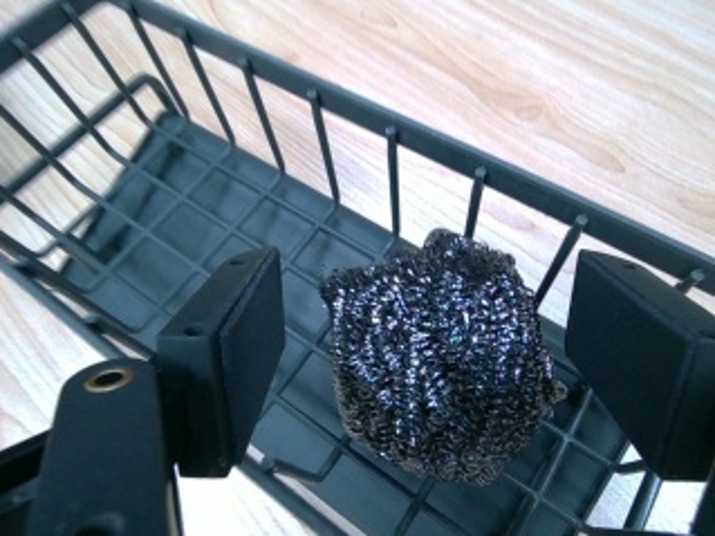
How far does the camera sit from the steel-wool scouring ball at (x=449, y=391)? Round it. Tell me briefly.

Maybe 11 cm.

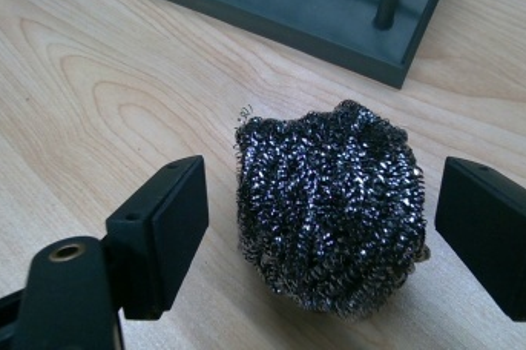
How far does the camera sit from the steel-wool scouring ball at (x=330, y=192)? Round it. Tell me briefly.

Maybe 9 cm.

